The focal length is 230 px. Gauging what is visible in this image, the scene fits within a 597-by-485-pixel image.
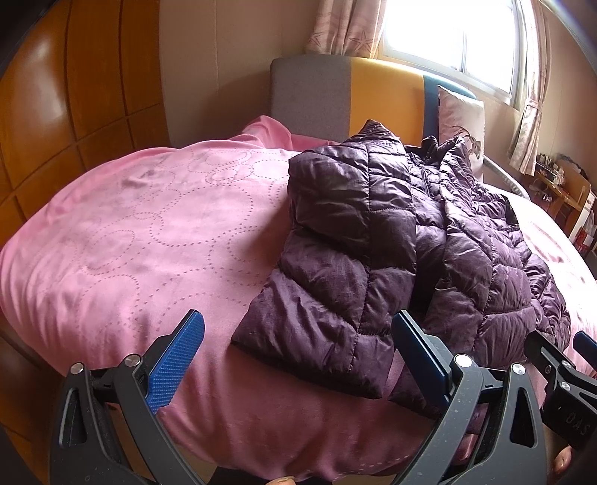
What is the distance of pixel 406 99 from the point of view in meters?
0.872

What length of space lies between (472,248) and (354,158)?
0.162m

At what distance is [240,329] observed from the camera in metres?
0.179

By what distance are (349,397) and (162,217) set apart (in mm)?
367

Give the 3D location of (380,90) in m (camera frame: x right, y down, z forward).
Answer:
(0.399, -0.777, 0.867)

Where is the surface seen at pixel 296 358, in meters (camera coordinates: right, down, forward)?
(-0.001, 0.076, 0.151)

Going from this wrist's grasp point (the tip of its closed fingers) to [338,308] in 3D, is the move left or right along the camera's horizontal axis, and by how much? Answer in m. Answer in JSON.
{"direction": "right", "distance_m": 0.030}

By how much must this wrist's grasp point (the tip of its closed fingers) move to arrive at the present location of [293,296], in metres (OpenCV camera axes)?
(-0.004, 0.003, 0.057)

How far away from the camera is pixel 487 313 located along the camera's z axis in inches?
5.44

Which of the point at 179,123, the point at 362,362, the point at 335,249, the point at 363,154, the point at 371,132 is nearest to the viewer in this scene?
the point at 362,362

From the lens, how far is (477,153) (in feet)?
2.775

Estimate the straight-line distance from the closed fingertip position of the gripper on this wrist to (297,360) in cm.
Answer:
4.8

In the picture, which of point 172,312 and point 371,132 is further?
point 371,132

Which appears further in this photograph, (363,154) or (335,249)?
(363,154)

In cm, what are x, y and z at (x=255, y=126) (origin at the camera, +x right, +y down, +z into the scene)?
(-17.5, -51.2, 84.2)

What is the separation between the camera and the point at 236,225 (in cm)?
31.1

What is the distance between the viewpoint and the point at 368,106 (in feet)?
2.991

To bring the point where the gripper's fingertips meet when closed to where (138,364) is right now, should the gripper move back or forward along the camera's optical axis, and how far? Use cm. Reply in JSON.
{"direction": "back", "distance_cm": 6.8}

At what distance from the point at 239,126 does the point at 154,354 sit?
4.696 feet

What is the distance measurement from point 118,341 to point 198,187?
1.040ft

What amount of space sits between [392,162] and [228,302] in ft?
0.788

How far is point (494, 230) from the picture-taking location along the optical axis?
23.5 centimetres

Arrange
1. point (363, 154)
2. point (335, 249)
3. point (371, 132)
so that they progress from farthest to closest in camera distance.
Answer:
point (371, 132), point (363, 154), point (335, 249)

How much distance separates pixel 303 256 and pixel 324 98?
3.316ft

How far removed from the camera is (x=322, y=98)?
35.98 inches

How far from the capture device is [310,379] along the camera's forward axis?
6.15 inches

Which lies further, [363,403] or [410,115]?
[410,115]
